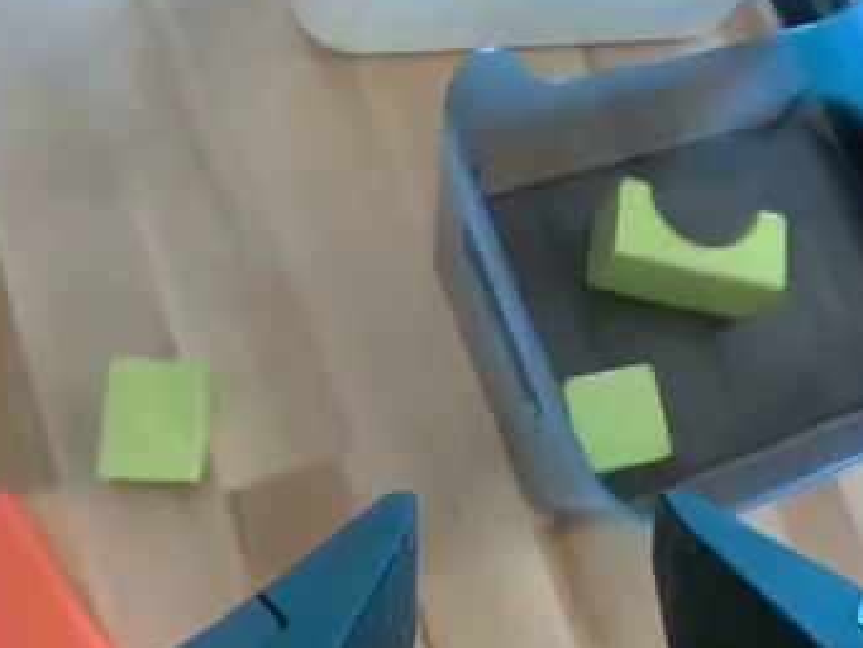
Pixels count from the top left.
Query: In image coordinates, is the end effector's position left of the small green cube at x=616, y=416?
A) Yes B) No
Result: A
Query: Which side should the gripper move toward to decrease its distance from the red block at x=11, y=591?
A) left B) right
Result: A
Query: Should the light green arch block at x=687, y=246 go left or right if it is to be horizontally centred in this photo?
A) left B) right
Result: A
Query: Up or down in the image: which way must the light green arch block at x=687, y=246 move to reach the red block at x=11, y=591?
A) down B) up
Result: A
Query: Which vertical direction in the frame gets the light green arch block at x=687, y=246 over to the small green cube at x=616, y=416?
A) down B) up
Result: A
